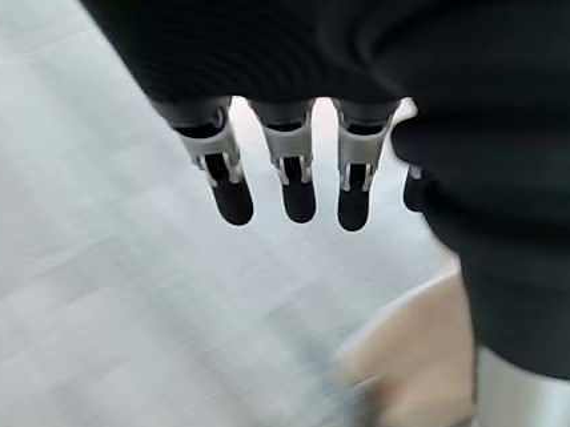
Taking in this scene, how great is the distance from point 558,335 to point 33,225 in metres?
0.879

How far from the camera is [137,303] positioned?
2.281 ft

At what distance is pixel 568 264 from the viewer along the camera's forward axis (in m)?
0.069

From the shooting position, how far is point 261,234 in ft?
2.377

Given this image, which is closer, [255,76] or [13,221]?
[255,76]

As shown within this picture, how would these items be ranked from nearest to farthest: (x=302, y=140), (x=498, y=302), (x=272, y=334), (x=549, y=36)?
(x=549, y=36), (x=498, y=302), (x=302, y=140), (x=272, y=334)

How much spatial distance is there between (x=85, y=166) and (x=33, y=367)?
1.240 feet

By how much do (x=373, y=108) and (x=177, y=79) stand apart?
0.285 ft

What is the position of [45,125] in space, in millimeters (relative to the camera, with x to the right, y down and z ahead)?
(-481, -173, 912)

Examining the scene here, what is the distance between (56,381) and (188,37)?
2.349ft

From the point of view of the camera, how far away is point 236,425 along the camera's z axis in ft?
1.916

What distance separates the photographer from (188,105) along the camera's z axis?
0.108 m

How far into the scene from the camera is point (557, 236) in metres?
0.068

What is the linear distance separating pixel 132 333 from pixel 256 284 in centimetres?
21.1

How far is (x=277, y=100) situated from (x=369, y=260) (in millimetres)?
615

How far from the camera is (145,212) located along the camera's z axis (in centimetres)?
77.9

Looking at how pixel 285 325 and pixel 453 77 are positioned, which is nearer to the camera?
pixel 453 77

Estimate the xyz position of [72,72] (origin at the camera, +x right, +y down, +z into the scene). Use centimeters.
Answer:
(-45.0, -29.7, 96.9)

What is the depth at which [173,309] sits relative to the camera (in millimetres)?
682

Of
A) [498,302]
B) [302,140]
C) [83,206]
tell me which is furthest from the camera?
[83,206]

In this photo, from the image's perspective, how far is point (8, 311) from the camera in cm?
71.4

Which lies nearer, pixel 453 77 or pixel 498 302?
pixel 453 77

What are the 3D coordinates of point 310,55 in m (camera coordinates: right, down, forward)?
(0.005, -0.029, 0.079)
